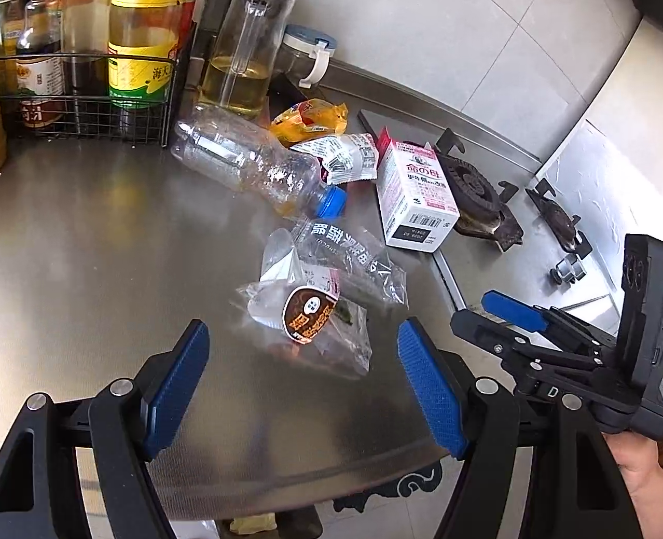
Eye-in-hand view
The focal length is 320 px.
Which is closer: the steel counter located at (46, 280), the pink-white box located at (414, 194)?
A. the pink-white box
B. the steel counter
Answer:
B
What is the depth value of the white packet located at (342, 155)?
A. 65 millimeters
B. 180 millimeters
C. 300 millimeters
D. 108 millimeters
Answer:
C
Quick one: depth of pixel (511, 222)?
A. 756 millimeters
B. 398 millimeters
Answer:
B
